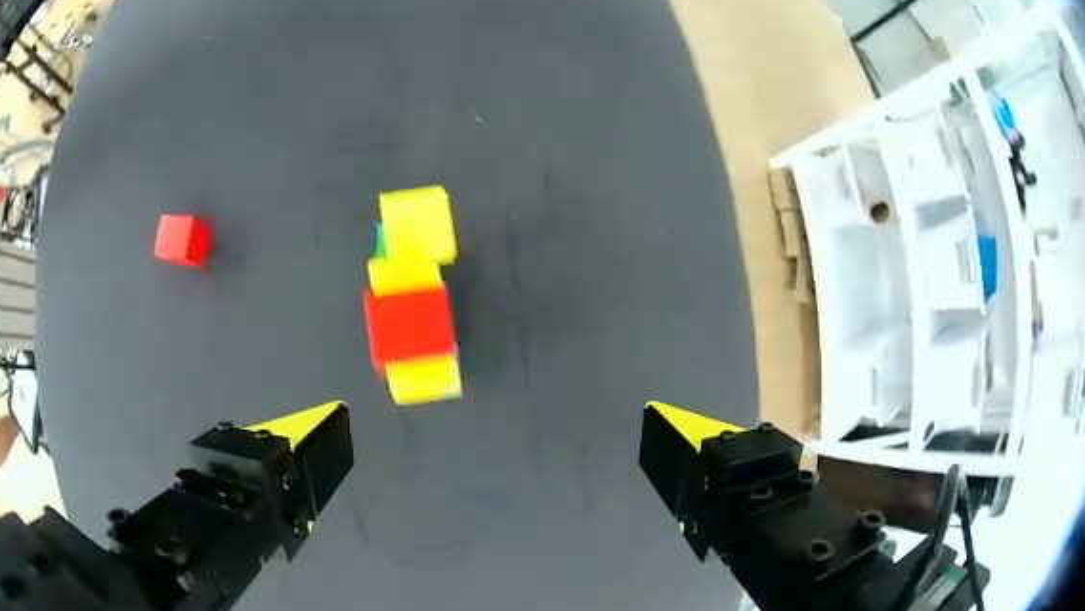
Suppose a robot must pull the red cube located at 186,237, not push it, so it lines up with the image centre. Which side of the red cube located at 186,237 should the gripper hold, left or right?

Right

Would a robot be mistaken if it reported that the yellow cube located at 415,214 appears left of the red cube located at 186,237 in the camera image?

Yes

